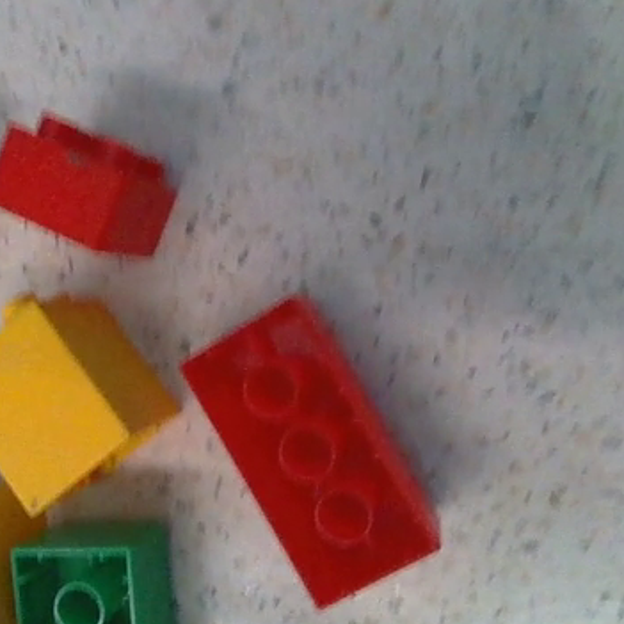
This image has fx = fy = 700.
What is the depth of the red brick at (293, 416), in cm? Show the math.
Actual size ~ 6.3 cm
Endpoints: (241, 326), (385, 574)
Size in the image = sqrt((385 - 241)**2 + (574 - 326)**2) = 287 px
Depth = focal length * actual size / size in the image = 700 * 6.3 / 287 = 15.4 cm
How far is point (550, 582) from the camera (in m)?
0.167
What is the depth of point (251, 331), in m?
0.158
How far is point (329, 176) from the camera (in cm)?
17.4
